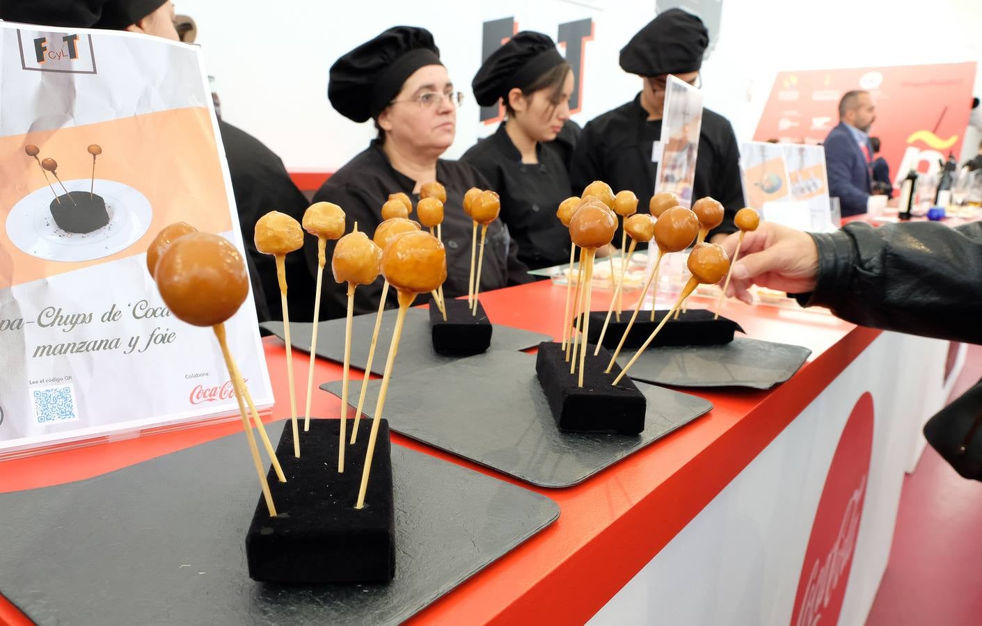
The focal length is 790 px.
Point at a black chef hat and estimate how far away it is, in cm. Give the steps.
Position in the image: (379, 71)
Endpoints: (332, 105), (429, 33)
Apparent size = √((429 − 332)² + (105 − 33)²) = 121 px
Actual size ≈ 24.2 cm
Depth = focal length × actual size / apparent size = 790 × 24.2 / 121 = 158.0 cm
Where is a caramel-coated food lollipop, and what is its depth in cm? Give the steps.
Position in the image: (211, 303)
Endpoints: (188, 234), (274, 515)
Apparent size = √((274 − 188)² + (515 − 234)²) = 294 px
Actual size ≈ 15.3 cm
Depth = focal length × actual size / apparent size = 790 × 15.3 / 294 = 41.1 cm
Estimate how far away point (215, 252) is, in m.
0.413
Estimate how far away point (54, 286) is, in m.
0.631
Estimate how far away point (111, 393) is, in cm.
64.2
